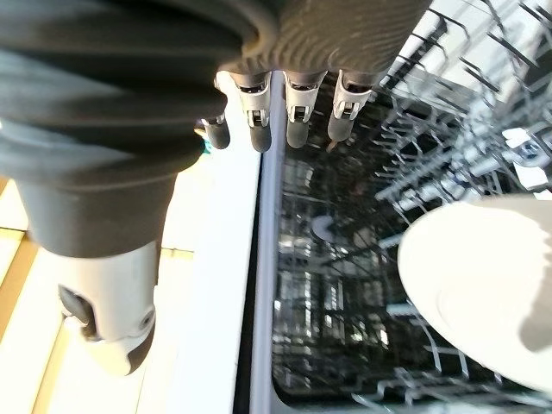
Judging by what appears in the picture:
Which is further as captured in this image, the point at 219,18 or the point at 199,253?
the point at 199,253

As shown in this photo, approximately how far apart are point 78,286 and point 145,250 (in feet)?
0.052

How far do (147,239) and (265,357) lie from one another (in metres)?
0.173

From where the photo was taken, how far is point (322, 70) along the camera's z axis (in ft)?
0.269

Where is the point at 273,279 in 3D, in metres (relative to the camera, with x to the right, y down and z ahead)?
(0.009, 0.049, 0.223)

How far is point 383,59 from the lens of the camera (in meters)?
0.081

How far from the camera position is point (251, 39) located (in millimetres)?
63

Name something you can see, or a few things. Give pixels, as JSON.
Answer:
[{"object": "plate", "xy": [492, 294]}]

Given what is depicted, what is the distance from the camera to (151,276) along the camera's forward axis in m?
0.072

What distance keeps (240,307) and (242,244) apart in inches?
1.92

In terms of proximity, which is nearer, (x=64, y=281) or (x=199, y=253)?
(x=64, y=281)

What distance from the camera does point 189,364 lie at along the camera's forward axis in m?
0.194

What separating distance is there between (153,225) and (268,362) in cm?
17.8

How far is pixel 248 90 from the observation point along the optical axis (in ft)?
0.407

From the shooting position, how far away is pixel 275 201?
24.1cm

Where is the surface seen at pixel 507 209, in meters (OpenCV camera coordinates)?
(0.173, -0.008, 0.195)

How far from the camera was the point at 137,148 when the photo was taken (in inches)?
2.10

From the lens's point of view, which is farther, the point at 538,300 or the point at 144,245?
the point at 538,300
